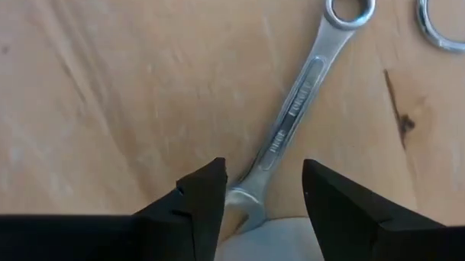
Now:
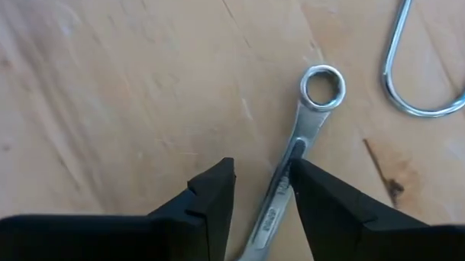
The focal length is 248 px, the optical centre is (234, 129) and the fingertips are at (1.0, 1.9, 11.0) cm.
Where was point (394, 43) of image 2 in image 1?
out of view
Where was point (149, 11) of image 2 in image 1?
out of view
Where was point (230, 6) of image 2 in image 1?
out of view
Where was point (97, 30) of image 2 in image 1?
out of view
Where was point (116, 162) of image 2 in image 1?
[125, 74]
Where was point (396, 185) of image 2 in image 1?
[408, 120]
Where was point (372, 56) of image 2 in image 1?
out of view
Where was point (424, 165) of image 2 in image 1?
[442, 103]
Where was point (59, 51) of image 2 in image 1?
out of view
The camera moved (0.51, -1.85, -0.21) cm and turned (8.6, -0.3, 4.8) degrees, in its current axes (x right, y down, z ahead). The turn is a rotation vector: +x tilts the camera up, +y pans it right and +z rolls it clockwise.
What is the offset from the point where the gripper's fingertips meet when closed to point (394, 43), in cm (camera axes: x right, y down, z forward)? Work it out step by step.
Same point in image 1: out of view, so can't triangulate
Depth: about 9.9 cm
Right of the camera = (x - centre x) * depth / focal length = (394 - 234) * 9.9 / 248 = 6.4 cm
Down from the camera = (y - centre y) * depth / focal length = (43 - 129) * 9.9 / 248 = -3.4 cm
From the fingertips = (right, down, depth) - fingertips = (6.4, -3.4, 9.9) - (1.0, 1.9, 11.0) = (5.4, -5.3, -1.1) cm
Between the fingers? no
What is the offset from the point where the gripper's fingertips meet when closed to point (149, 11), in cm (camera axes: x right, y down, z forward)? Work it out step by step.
Same point in image 1: out of view, so can't triangulate
Depth: about 10.2 cm
Right of the camera = (x - centre x) * depth / focal length = (149 - 234) * 10.2 / 248 = -3.5 cm
Down from the camera = (y - centre y) * depth / focal length = (11 - 129) * 10.2 / 248 = -4.9 cm
From the fingertips = (right, down, depth) - fingertips = (-3.5, -4.9, 10.2) - (1.0, 1.9, 11.0) = (-4.5, -6.8, -0.8) cm
Between the fingers? no
